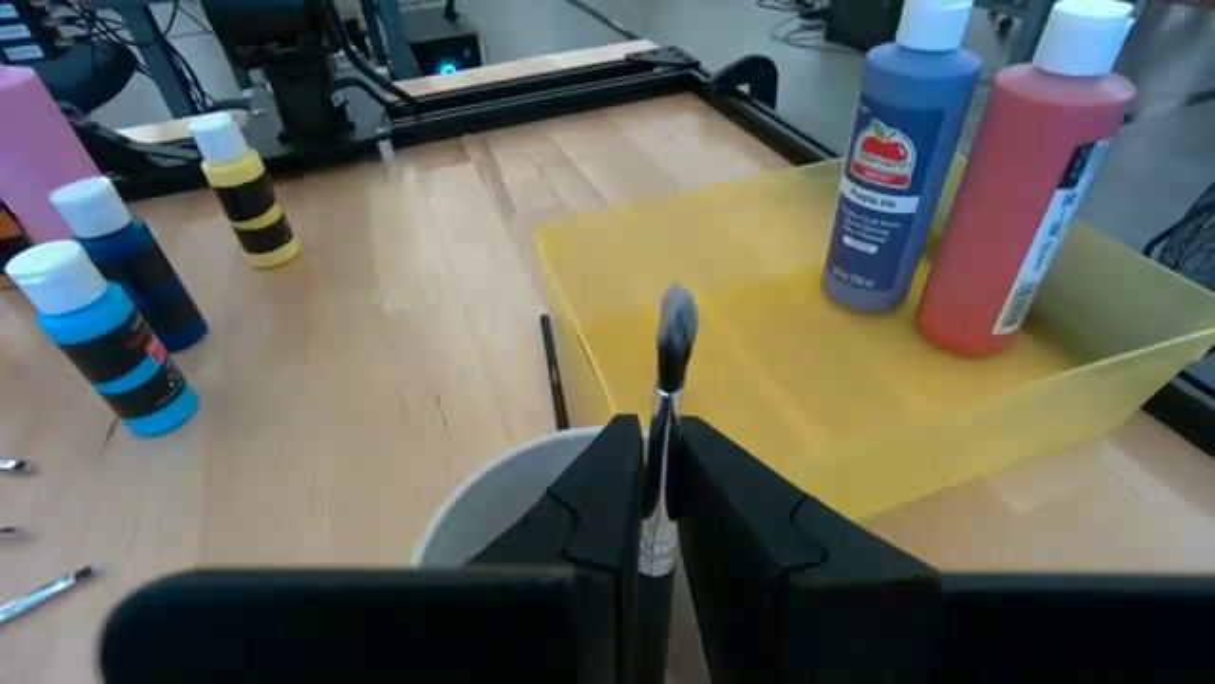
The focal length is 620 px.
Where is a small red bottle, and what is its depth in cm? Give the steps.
Pixel: (1056, 107)
Endpoints: (974, 145), (1080, 199)
Span in the image = √((1080 − 974)² + (199 − 145)²) = 119 px
Actual span ≈ 4.9 cm
Depth = focal length × actual span ÷ span in the image = 620 × 4.9 ÷ 119 = 25.5 cm
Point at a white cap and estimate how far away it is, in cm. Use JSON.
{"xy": [1086, 31], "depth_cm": 23.0}
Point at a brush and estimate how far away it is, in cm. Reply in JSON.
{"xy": [31, 599], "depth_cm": 24.7}
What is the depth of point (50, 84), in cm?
155.8
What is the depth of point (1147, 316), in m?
0.274
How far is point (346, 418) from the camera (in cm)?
31.7
